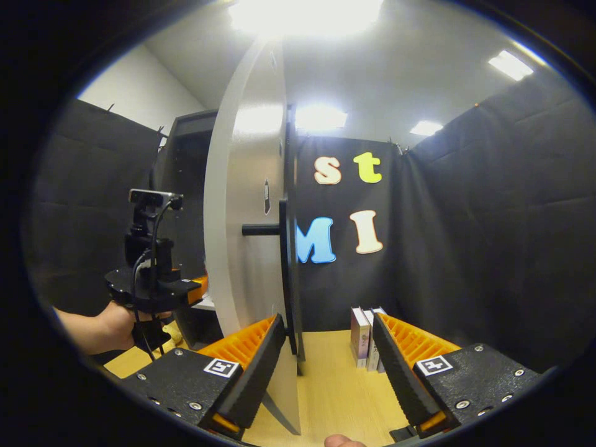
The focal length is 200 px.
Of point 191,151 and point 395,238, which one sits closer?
point 191,151

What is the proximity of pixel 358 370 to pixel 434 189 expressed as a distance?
2.764 ft

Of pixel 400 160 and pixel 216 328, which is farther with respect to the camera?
pixel 400 160

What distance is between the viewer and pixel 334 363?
50.4 cm

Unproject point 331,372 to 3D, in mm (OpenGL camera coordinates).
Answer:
(83, -539, -456)

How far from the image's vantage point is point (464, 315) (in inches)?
18.28

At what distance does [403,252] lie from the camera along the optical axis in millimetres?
767

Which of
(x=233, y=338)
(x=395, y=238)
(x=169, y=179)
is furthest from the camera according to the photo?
(x=395, y=238)

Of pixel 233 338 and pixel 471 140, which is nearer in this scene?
pixel 233 338

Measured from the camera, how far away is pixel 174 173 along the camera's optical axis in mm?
439

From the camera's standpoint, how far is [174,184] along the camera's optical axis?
44.7 cm

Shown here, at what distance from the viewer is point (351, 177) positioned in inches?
36.42

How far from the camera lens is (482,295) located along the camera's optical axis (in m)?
0.414

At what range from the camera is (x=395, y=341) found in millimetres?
88

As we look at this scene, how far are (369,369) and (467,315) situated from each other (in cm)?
42.4

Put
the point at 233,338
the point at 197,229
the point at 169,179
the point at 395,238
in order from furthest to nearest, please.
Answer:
the point at 395,238 → the point at 197,229 → the point at 169,179 → the point at 233,338

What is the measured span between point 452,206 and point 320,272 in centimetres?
64.0

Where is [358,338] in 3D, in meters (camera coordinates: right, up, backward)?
(0.161, -0.377, -0.463)

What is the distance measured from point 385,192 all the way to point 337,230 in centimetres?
32.1

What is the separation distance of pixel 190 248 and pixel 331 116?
1584 millimetres

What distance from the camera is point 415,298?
66.7 cm

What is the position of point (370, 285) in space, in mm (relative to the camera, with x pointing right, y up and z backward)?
(315, -314, -803)

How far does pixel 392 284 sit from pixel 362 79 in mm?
1686
